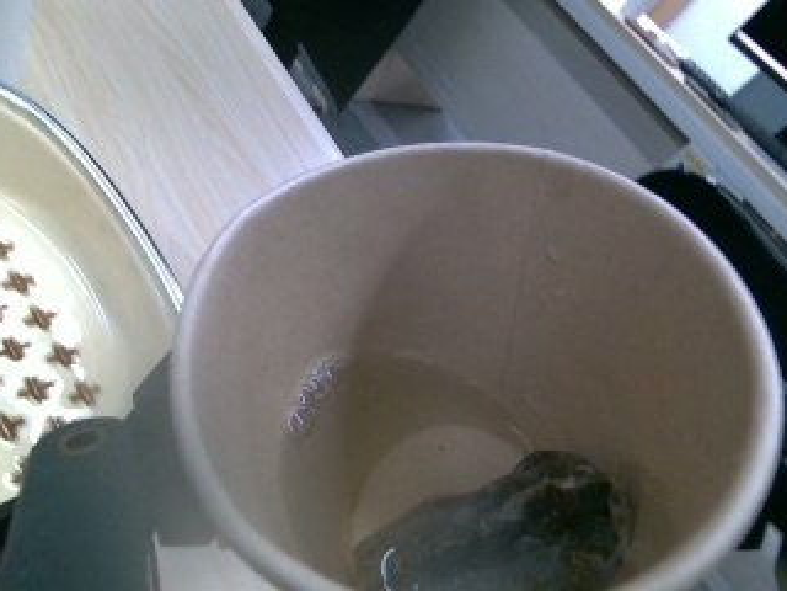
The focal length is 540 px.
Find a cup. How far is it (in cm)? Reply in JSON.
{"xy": [463, 309], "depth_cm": 12.8}
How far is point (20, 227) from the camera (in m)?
0.154
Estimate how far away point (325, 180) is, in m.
0.093
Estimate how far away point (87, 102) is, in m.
0.341
